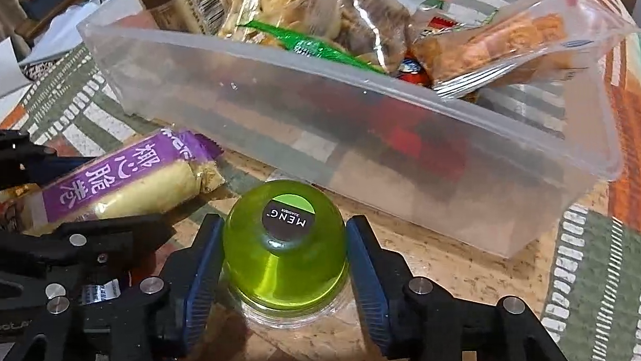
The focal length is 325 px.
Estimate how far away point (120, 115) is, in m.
0.22
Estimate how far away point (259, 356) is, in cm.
10.5
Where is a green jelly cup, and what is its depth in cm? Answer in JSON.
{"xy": [286, 248], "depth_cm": 9.2}
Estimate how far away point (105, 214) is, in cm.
12.5
